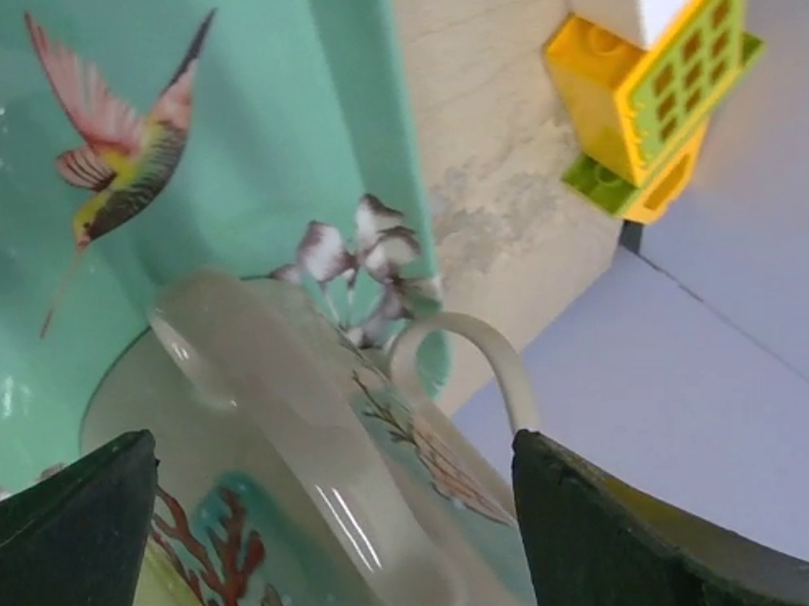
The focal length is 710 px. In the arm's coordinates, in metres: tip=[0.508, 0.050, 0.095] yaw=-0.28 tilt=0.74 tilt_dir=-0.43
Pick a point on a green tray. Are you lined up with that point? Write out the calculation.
Green tray: pixel (354, 85)
Where the gripper would land if lowered vertically: (329, 482)
Error right in the image: about 0.069 m
Error up in the image: about 0.032 m
Image right, in the arm's axes = (cos(yaw), sin(yaw)) = (cos(-0.28), sin(-0.28)) = (0.961, -0.276)
Image up, in the arm's axes = (-sin(yaw), cos(yaw)) = (0.276, 0.961)
Move = error right * image right + error up * image up = 0.069 * (0.961, -0.276) + 0.032 * (0.276, 0.961) = (0.075, 0.012) m
Goal = tip + move = (0.508, 0.050) + (0.075, 0.012) = (0.583, 0.062) m
Length of the move = sqrt(0.075^2 + 0.012^2) = 0.076 m
Lined up (within 0.02 m)? 0.076 >= 0.02, so no
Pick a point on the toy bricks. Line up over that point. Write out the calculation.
Toy bricks: pixel (655, 102)
Where the gripper would land if lowered vertically: (329, 482)
Error right in the image: about 0.197 m
Error up in the image: about -0.014 m (measured parallel to the ground, though from here the point appears above the landing spot)
Image right, in the arm's axes = (cos(yaw), sin(yaw)) = (cos(-0.28), sin(-0.28)) = (0.961, -0.276)
Image up, in the arm's axes = (-sin(yaw), cos(yaw)) = (0.276, 0.961)
Move = error right * image right + error up * image up = 0.197 * (0.961, -0.276) + (-0.014) * (0.276, 0.961) = (0.185, -0.068) m
Goal = tip + move = (0.508, 0.050) + (0.185, -0.068) = (0.693, -0.018) m
Length of the move = sqrt(0.185^2 + (-0.068)^2) = 0.197 m
Lined up before the move (within 0.02 m)? 0.197 >= 0.02, so no
